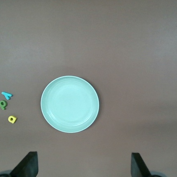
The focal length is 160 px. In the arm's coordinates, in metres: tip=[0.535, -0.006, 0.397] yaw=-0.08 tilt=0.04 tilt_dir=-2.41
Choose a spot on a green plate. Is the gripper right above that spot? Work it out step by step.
Green plate: at (69, 104)
Going straight down, the gripper lands at: (95, 100)
Offset right in the picture: about -0.090 m
Offset up in the picture: about -0.016 m
Picture right, in the arm's axes = (cos(yaw), sin(yaw)) = (cos(-0.08), sin(-0.08)) = (0.997, -0.080)
Picture up, in the arm's axes = (-sin(yaw), cos(yaw)) = (0.080, 0.997)
Move = offset right * picture right + offset up * picture up = -0.090 * (0.997, -0.080) + (-0.016) * (0.080, 0.997) = (-0.091, -0.009) m
Goal = tip + move = (0.535, -0.006) + (-0.091, -0.009) = (0.444, -0.015) m
Length of the move = sqrt((-0.091)^2 + (-0.009)^2) = 0.091 m
Lined up (within 0.02 m)? 0.091 >= 0.02, so no
